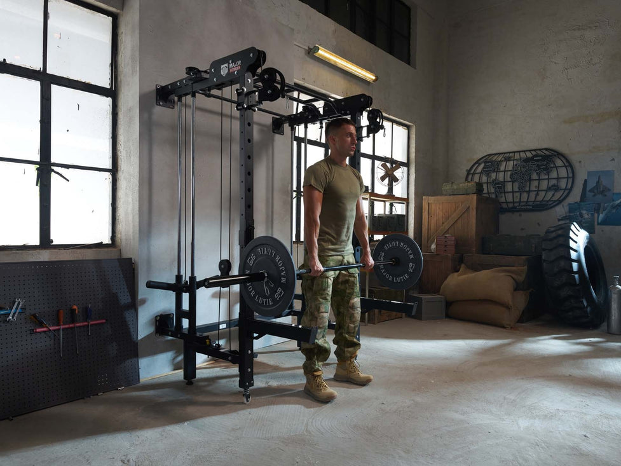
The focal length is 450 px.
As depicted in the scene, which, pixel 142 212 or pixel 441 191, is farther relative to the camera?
pixel 441 191

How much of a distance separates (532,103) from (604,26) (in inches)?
48.3

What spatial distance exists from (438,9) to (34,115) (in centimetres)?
648

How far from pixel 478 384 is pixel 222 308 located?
205 centimetres

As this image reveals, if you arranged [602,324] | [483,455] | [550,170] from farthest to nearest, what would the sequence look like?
[550,170], [602,324], [483,455]

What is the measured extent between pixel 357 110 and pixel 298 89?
0.51 m

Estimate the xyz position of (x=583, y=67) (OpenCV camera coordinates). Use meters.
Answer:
(3.71, -2.25, 5.98)

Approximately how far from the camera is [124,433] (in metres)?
2.32

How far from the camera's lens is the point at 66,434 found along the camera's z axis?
231cm

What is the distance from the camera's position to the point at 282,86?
290 cm

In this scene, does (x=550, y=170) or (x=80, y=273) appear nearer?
(x=80, y=273)

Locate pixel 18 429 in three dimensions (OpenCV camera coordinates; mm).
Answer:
(-1536, 1033, 2370)

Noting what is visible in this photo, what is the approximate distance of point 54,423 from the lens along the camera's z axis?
2448 millimetres

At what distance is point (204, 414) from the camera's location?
2.56 metres

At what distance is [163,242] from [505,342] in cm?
329

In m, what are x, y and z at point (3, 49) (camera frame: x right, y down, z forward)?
(-1.91, -1.14, 2.81)

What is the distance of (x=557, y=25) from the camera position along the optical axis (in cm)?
622

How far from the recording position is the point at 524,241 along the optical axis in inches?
225

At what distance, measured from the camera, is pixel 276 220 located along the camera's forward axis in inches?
162

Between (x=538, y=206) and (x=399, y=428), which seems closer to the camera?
(x=399, y=428)

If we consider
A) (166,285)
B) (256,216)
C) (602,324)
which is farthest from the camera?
(602,324)

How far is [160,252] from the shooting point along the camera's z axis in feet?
10.7

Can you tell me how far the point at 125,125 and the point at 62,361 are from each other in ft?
5.41
